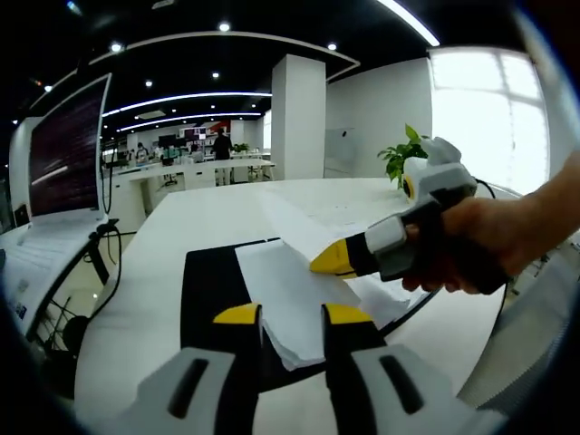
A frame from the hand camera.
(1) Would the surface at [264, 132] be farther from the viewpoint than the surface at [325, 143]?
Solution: yes
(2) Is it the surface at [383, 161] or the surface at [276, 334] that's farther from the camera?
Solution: the surface at [383, 161]
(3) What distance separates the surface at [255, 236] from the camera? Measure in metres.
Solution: about 0.45 m
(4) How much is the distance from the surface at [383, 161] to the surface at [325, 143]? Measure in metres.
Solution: about 1.42 m
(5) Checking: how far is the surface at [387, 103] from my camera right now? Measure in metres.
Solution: about 2.35 m
